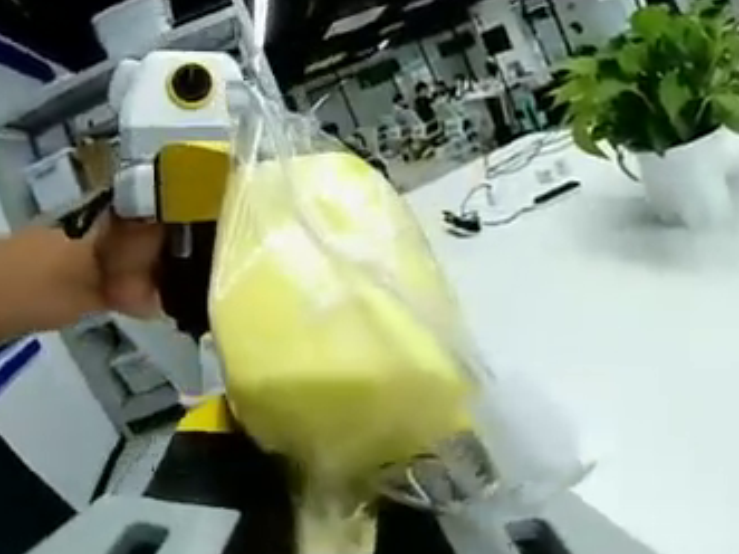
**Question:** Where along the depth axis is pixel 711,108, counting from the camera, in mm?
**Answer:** About 479 millimeters.

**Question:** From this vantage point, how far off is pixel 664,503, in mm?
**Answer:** It's roughly 271 millimeters from the lens.

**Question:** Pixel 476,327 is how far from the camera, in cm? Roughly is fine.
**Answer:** 65 centimeters or so.

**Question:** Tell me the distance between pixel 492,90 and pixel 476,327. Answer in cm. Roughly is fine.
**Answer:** It comes to 512 centimeters.

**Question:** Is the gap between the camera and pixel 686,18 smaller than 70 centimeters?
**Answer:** Yes.

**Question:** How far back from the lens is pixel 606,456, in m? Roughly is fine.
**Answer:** 0.35 meters or so.

